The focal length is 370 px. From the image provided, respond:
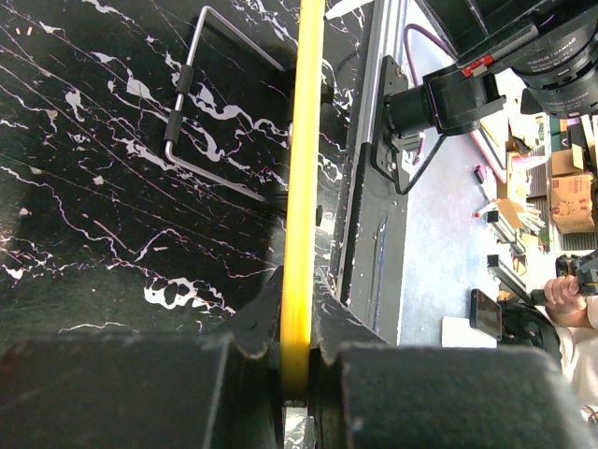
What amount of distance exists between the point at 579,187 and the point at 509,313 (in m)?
2.981

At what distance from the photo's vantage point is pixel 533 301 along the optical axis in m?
1.002

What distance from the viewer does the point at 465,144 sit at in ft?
2.652

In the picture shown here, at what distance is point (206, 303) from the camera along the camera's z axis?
302 mm

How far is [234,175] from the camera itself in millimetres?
336

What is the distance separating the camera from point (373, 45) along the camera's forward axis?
1.818 ft

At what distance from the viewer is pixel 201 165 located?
31.2 centimetres

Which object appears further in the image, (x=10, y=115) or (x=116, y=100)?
(x=116, y=100)

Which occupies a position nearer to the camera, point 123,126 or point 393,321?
point 123,126

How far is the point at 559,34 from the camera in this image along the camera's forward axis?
0.231 m

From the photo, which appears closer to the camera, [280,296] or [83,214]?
[280,296]

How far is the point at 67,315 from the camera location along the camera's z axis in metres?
0.230

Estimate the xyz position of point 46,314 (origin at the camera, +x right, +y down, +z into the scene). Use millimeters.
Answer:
(-156, 53, 221)

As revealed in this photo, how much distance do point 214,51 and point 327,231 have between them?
221mm

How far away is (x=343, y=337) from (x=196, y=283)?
236 millimetres

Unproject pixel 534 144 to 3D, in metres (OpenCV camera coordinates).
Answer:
(1.859, -0.661, 2.858)

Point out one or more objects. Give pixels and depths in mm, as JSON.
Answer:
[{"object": "person", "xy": [578, 327], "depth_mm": 1057}]

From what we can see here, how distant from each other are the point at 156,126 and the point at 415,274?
43.7 cm
